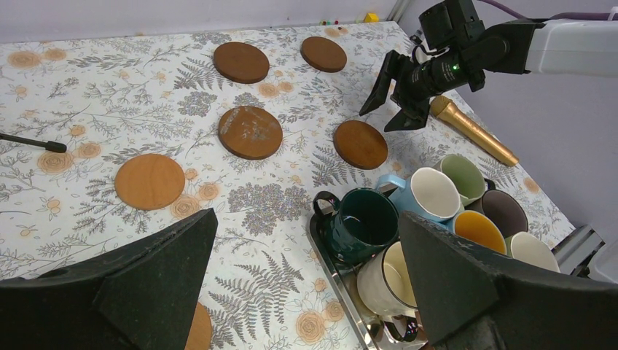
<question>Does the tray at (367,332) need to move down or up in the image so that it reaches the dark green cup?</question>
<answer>Up</answer>
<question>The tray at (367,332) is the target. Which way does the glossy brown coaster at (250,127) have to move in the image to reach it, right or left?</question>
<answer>Right</answer>
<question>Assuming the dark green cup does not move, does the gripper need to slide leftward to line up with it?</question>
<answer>No</answer>
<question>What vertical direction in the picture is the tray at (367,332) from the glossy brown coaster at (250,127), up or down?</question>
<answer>Down</answer>
